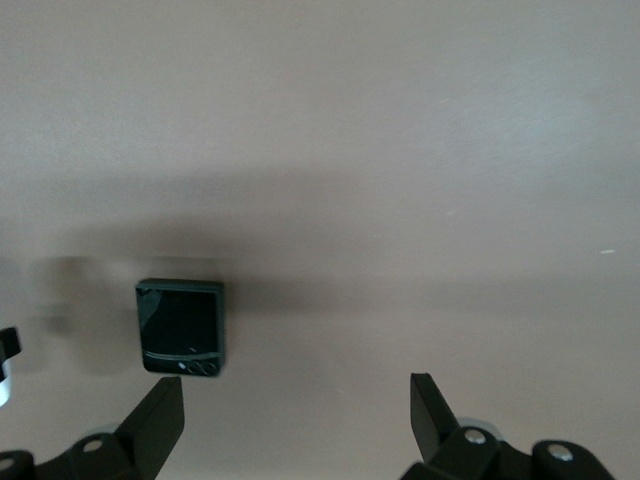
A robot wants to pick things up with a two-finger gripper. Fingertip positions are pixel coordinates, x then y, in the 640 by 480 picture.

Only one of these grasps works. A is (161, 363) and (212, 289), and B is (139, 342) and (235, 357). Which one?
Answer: B

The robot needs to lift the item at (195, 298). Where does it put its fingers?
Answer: [[137, 323], [237, 330]]

